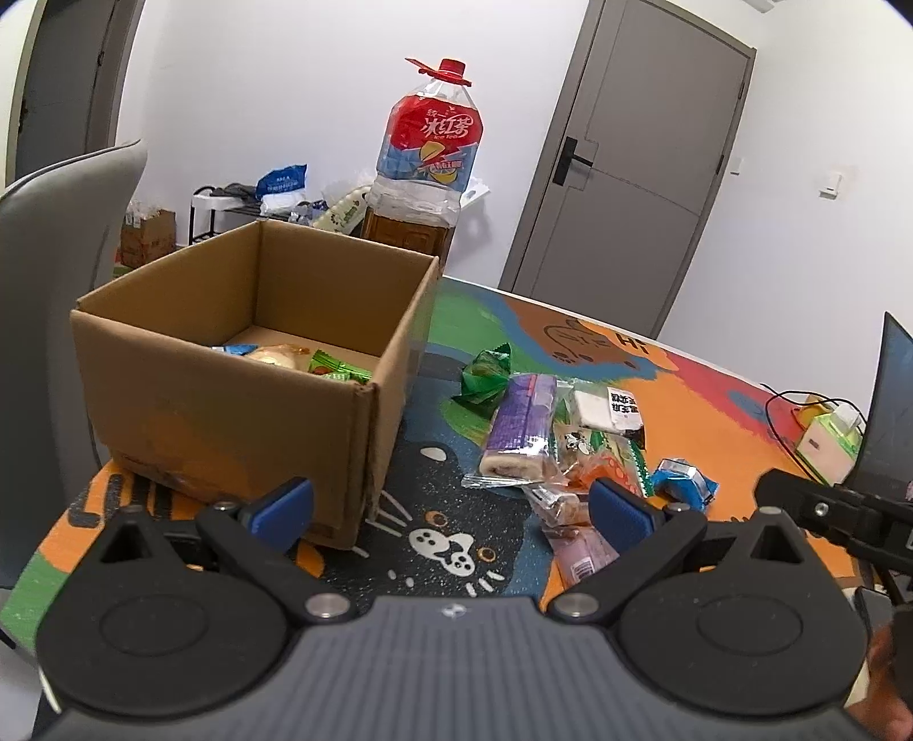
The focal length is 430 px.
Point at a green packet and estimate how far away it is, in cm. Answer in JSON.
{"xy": [485, 377], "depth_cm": 32.2}
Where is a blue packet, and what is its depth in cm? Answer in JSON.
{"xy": [682, 482], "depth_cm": 27.9}
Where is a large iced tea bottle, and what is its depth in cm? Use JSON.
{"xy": [425, 171], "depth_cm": 43.2}
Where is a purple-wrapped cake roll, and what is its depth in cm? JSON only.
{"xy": [522, 422], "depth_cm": 27.7}
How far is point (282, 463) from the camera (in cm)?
15.5
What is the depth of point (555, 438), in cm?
30.5
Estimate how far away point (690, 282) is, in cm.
176.3
